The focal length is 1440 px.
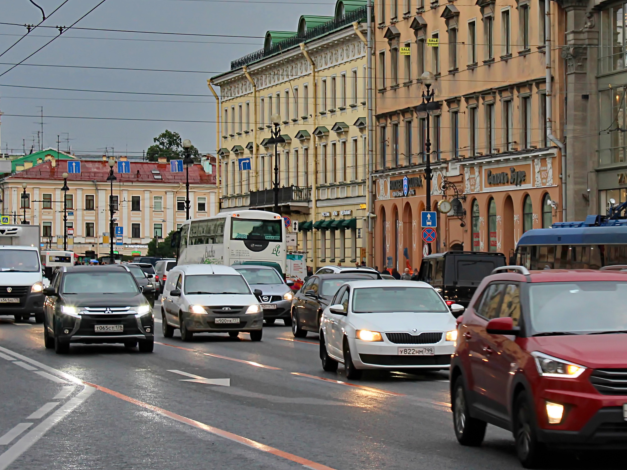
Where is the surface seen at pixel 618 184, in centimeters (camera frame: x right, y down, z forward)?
(1153, -190, 5422)

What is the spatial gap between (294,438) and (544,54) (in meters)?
46.1

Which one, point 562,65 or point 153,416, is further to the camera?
point 562,65

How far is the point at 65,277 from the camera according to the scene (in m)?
29.4

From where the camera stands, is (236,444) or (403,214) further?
(403,214)

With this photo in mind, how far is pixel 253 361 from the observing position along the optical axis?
1018 inches

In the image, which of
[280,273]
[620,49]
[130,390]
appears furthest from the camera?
[620,49]

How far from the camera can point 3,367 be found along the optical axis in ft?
81.0

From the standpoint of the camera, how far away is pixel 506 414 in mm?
12017

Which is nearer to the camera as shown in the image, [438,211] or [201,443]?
[201,443]

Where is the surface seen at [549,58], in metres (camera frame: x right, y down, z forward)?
(9.48, -7.10, 57.68)

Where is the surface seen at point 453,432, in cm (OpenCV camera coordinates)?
(140, 197, 1446)

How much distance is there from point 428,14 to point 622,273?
5917cm

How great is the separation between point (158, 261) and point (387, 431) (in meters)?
65.5

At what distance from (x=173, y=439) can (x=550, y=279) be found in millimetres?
4022

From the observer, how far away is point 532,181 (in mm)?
59745

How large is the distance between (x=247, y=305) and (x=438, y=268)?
10.6 m

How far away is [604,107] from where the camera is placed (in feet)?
182

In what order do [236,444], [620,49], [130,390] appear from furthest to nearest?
1. [620,49]
2. [130,390]
3. [236,444]

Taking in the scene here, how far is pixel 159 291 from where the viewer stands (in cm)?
4657

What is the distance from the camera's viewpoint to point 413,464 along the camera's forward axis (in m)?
12.0

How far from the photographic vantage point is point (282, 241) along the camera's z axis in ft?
199

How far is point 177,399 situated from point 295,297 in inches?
754
